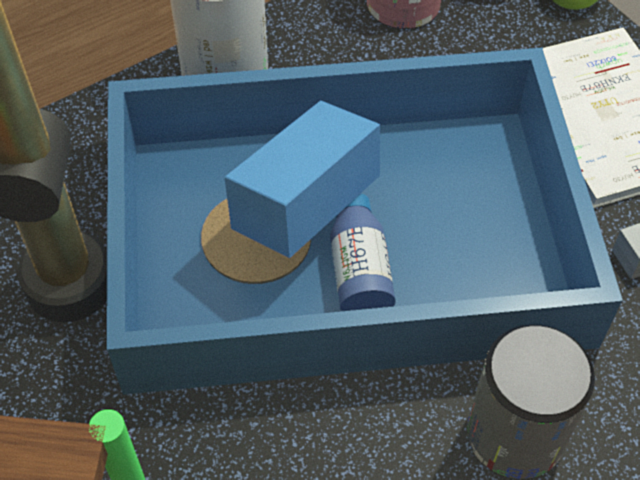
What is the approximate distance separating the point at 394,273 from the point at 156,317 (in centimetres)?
20.0

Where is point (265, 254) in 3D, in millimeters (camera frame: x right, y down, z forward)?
(-46, 12, 875)

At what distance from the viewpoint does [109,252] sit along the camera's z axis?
794 mm

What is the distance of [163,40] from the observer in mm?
2275

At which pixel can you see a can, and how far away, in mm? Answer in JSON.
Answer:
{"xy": [529, 400], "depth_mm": 688}

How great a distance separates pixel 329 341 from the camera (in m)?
0.775

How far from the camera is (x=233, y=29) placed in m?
0.899

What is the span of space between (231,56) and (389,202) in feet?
0.628

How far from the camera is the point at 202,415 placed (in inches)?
31.50

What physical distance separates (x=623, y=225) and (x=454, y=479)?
0.282 metres

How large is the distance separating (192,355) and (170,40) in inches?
63.41

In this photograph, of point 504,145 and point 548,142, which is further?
point 504,145

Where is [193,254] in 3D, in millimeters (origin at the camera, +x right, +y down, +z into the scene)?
(-107, 12, 879)

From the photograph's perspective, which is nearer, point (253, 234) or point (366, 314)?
point (366, 314)

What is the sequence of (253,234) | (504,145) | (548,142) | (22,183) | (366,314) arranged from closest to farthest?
(22,183)
(366,314)
(253,234)
(548,142)
(504,145)

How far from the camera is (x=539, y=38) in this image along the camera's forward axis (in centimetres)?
102.7

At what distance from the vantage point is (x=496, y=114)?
3.166 feet

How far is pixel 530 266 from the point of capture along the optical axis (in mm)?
874
